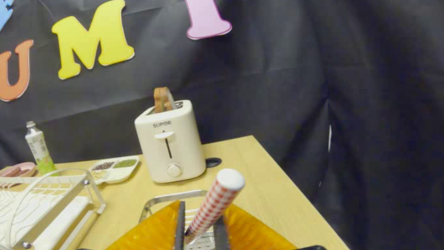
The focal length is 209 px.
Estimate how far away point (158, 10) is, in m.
0.667
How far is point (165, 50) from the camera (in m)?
0.693
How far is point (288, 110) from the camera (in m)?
0.738
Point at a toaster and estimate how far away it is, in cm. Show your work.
Position in the image: (170, 144)
Opposite edges: (141, 149), (199, 135)
Span in pixels = √((199 - 141)² + (149 - 135)²) = 60 px
Physical span ≈ 12.2 cm
Depth = focal length × physical span / span in pixels = 209 × 12.2 / 60 = 42.5 cm
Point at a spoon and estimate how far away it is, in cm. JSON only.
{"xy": [215, 202], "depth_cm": 8.8}
